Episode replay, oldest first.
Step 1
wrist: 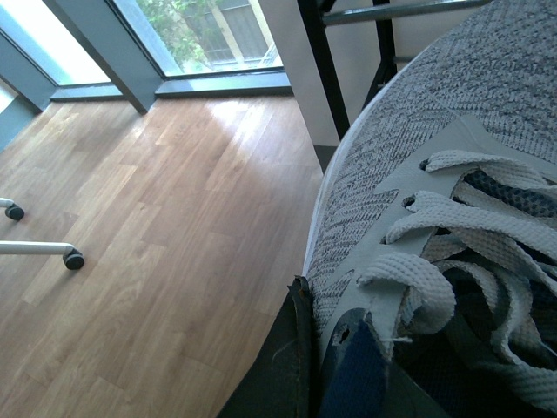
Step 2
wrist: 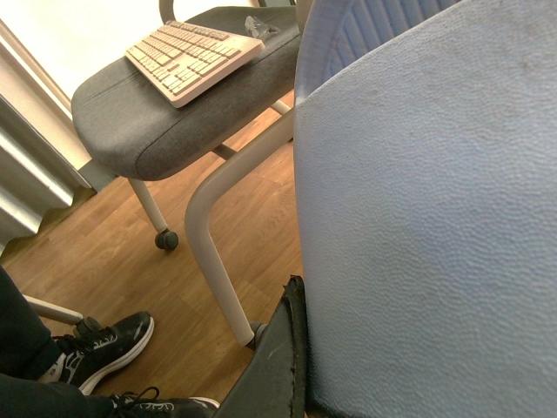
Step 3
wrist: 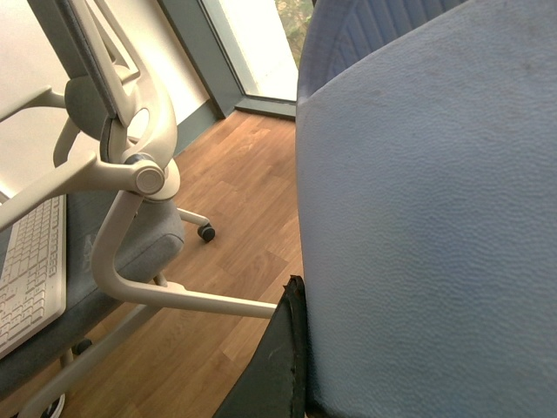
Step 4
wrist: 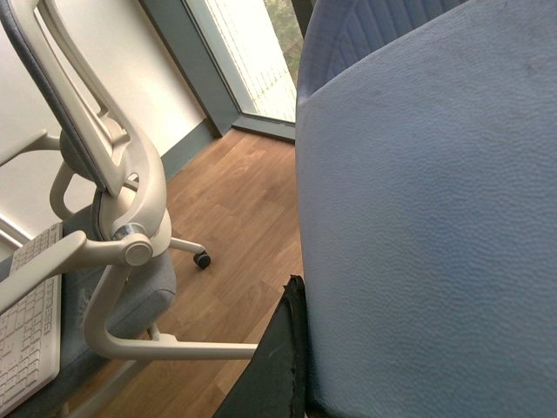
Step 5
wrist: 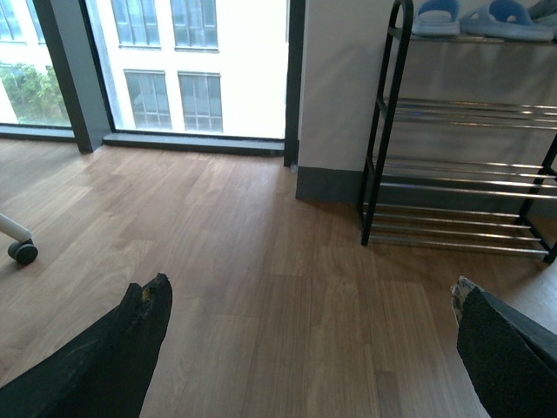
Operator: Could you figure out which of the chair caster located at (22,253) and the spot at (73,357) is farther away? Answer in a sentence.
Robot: Seen from the camera, of the chair caster located at (22,253) and the spot at (73,357) the further one is the chair caster located at (22,253).
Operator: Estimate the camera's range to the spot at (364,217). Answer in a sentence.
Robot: The spot at (364,217) is at a depth of 100.6 centimetres.
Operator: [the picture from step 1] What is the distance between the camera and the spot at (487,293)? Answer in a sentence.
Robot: As far as I can tell, the spot at (487,293) is 8.3 centimetres from the camera.
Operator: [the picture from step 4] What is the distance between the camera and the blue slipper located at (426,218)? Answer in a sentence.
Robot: The camera's distance to the blue slipper located at (426,218) comes out to 6.3 centimetres.
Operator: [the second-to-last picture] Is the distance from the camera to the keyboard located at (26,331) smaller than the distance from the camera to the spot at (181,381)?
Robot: yes
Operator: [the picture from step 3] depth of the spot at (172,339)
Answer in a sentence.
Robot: The spot at (172,339) appears at a camera distance of 100.9 centimetres.
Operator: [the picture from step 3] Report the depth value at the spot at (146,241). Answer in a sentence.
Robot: The camera is separated from the spot at (146,241) by 48.7 centimetres.
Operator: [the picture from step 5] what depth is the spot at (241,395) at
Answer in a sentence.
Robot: The distance between the lens and the spot at (241,395) is 57.9 centimetres.
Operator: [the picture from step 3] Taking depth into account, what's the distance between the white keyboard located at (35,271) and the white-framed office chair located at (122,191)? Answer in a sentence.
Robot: Going straight from the white keyboard located at (35,271) to the white-framed office chair located at (122,191) covers 25.3 centimetres.
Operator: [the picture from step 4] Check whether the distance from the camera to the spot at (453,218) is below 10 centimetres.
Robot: yes
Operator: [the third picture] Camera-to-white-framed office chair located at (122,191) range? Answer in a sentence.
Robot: From where the picture was taken, the white-framed office chair located at (122,191) is about 41.3 centimetres away.
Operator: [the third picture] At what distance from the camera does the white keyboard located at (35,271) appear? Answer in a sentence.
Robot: As far as I can tell, the white keyboard located at (35,271) is 53.3 centimetres from the camera.
